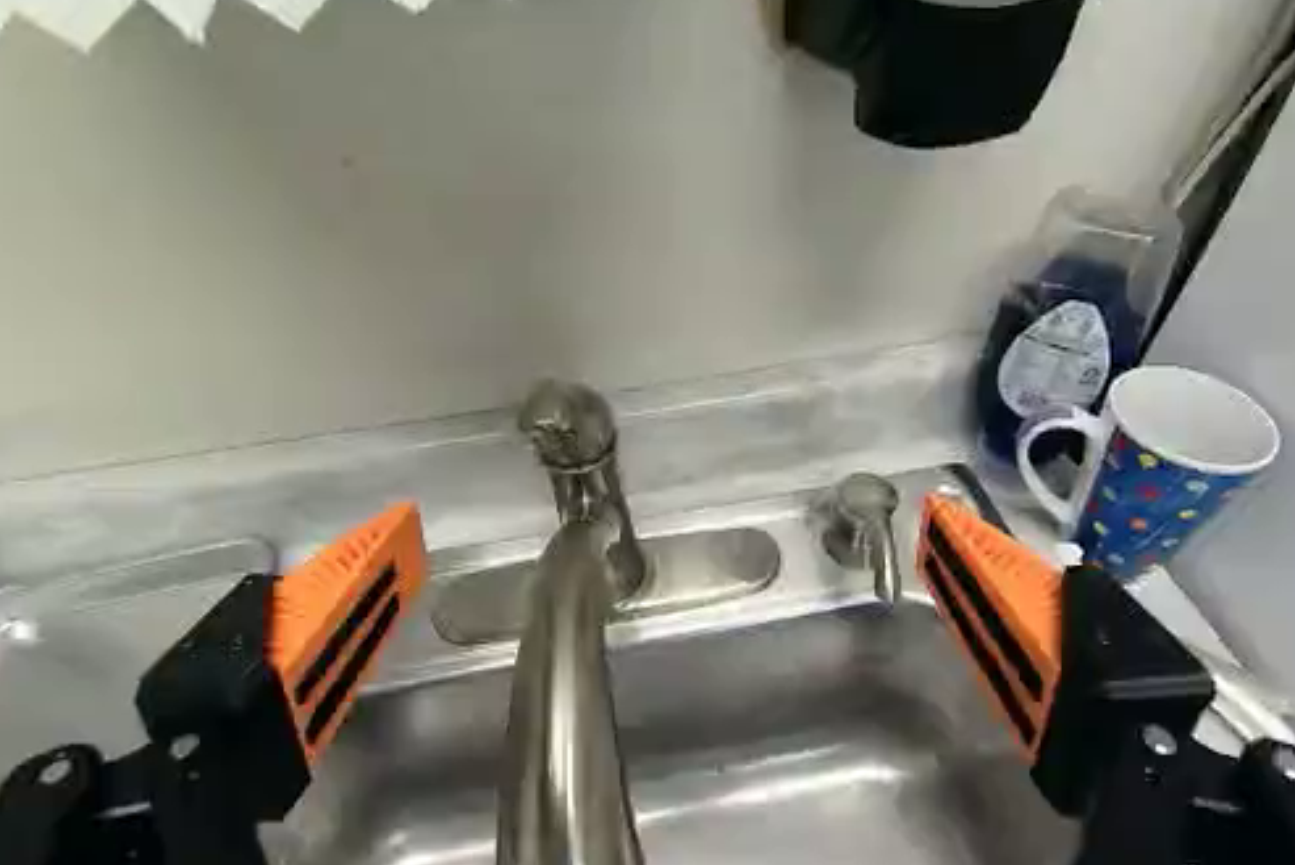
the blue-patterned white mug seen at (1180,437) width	9.5 centimetres.
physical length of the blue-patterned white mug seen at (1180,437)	13.5 centimetres.
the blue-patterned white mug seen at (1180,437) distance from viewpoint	37.4 centimetres.
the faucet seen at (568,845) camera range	20.1 centimetres.
